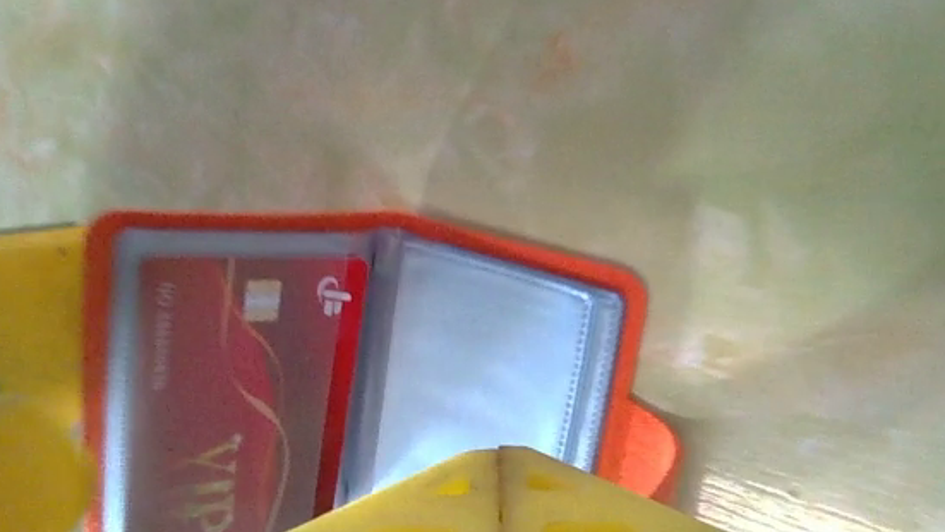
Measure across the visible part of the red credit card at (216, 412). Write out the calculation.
Physical size ≈ 5.7 cm
Opposite edges: (131, 408), (344, 419)
Size in pixels = √((344 − 131)² + (419 − 408)²) = 213 px
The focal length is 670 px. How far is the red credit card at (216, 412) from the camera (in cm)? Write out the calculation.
Distance from the camera = focal length × physical size / size in pixels = 670 × 5.7 / 213 = 17.9 cm
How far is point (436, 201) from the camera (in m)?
0.184
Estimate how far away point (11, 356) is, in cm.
14.5
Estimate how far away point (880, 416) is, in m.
0.132
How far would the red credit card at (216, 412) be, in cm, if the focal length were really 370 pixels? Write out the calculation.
Distance from the camera = focal length × physical size / size in pixels = 370 × 5.7 / 213 = 9.9 cm
